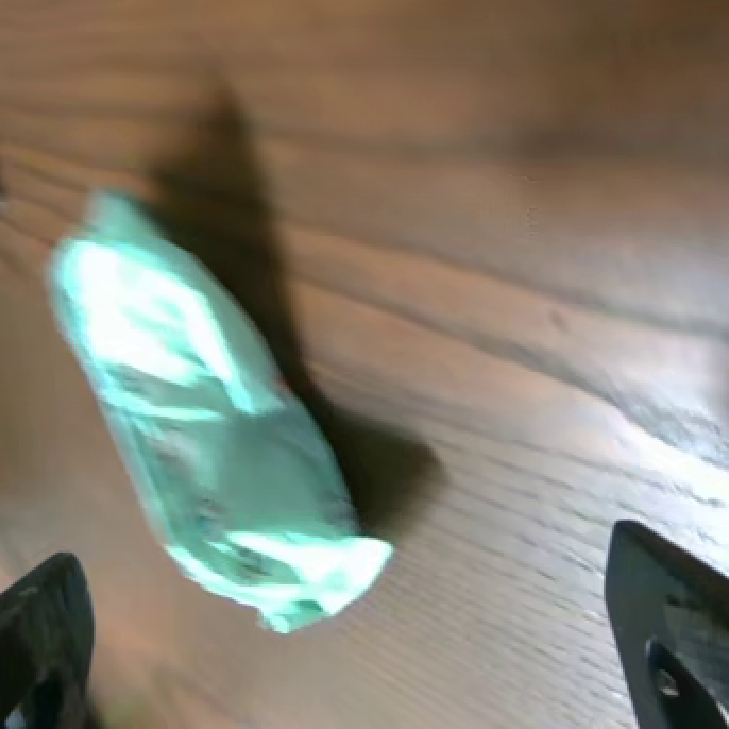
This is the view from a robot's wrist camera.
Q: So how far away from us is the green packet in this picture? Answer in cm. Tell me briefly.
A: Close to 15.8cm.
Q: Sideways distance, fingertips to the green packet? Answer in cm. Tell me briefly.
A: It's 2.3cm to the left.
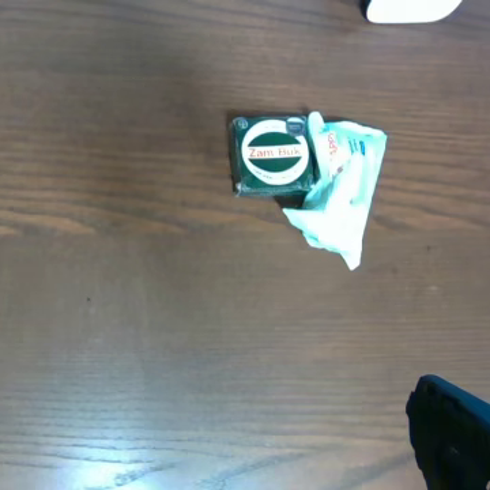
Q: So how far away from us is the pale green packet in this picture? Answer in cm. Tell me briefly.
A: Close to 34.6cm.
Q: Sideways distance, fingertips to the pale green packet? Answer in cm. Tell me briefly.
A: It's 11.0cm to the right.
